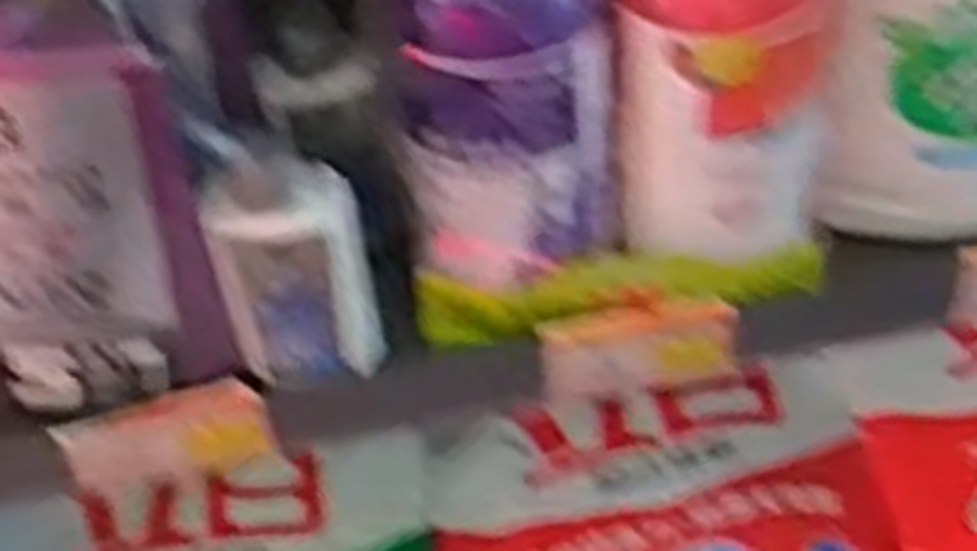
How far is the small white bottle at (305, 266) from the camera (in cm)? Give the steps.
Opposite edges: (265, 150), (313, 380)
True span ≈ 8.3 cm
Span in pixels = √((313 − 265)² + (380 − 150)²) = 235 px
Focal length ≈ 1670 px
Depth = focal length × true span ÷ span in pixels = 1670 × 8.3 ÷ 235 = 59.0 cm
